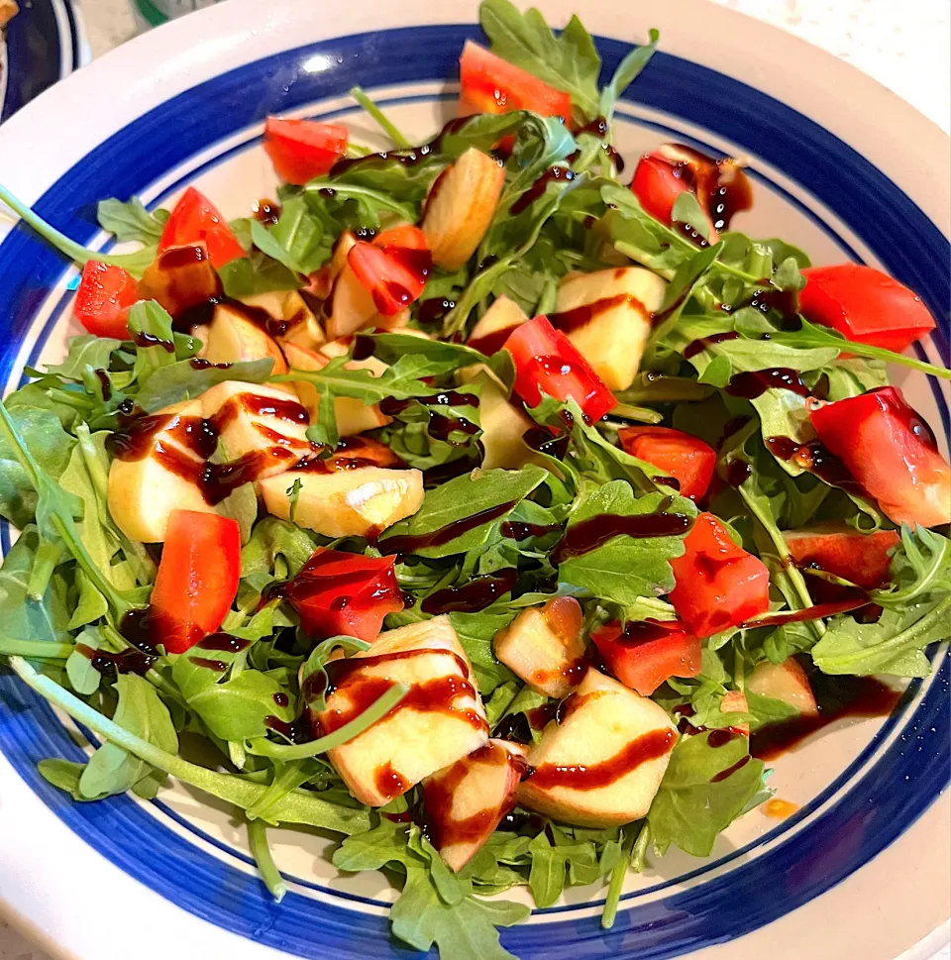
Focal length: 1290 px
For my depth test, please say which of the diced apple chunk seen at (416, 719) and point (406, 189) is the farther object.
Point (406, 189).

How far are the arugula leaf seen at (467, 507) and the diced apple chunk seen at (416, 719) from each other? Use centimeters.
Approximately 4.8 centimeters.

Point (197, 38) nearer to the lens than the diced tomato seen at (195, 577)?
No.

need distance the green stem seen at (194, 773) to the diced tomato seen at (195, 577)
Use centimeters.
Approximately 3.9 centimeters.

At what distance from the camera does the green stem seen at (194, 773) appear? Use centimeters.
Approximately 25.8 centimeters.

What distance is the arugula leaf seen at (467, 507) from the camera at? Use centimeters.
Approximately 27.9 centimeters.

